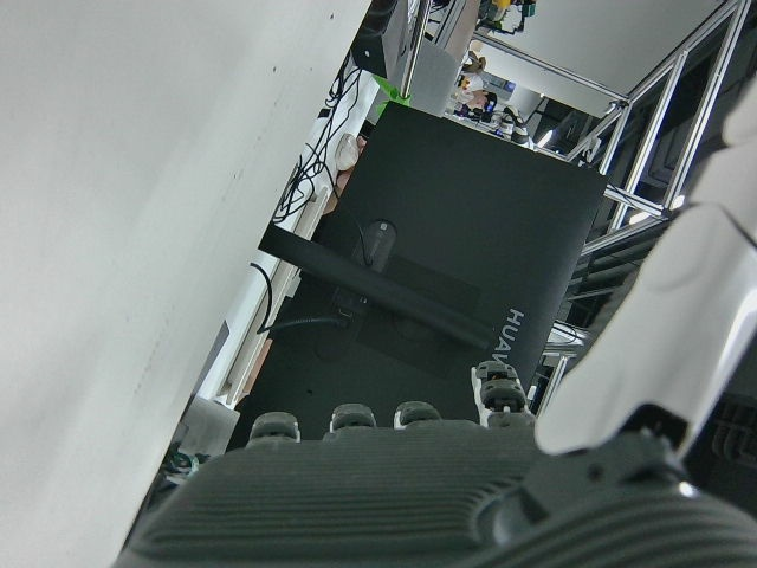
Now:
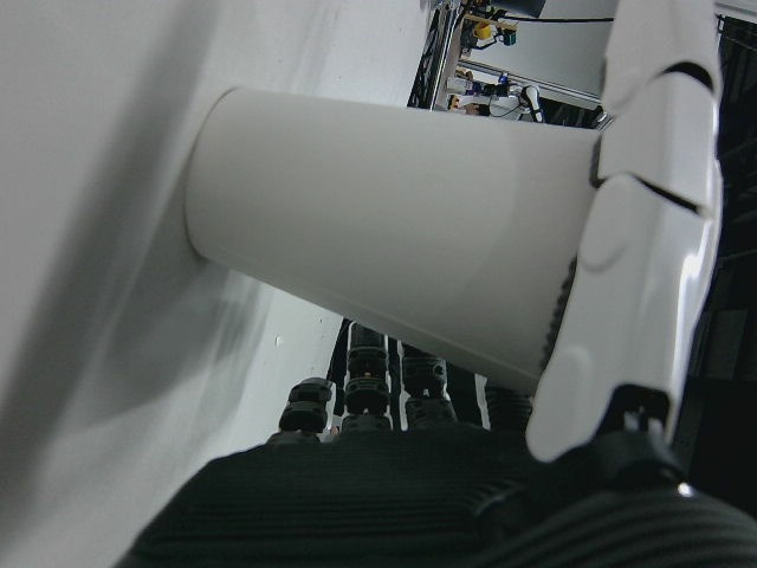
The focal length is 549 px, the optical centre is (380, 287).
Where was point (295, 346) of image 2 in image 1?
[231, 34]
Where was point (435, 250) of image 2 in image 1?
out of view
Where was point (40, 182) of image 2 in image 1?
out of view
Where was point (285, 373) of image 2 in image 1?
[215, 59]
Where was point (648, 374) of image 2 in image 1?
moved
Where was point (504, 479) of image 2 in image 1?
on the gripper
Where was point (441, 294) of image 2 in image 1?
out of view
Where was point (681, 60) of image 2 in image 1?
out of view
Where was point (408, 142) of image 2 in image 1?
out of view
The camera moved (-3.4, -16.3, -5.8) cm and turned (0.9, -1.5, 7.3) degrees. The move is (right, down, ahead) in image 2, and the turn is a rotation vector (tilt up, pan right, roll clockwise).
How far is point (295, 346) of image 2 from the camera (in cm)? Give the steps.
In image 1: (231, 34)
Lens distortion: small
With the camera's turn undone = (231, 34) rotated by (-0.9, 1.5, -7.3) degrees = (217, 66)
Disparity in y = 66 − 346 = -280 px
Pixels from centre = 66 − 287 = -221 px
Depth = (focal length × move down − pixels from centre × move ahead) ÷ disparity = (549 × (-16.3) − (-221) × (-5.8)) ÷ (-280) = (-8948.7 − 1281.8) ÷ (-280) = -10230.5 ÷ (-280) = 36.5 cm
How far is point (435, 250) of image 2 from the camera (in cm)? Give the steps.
In image 1: out of view, so can't triangulate
Estimated depth ≈ 11.8 cm
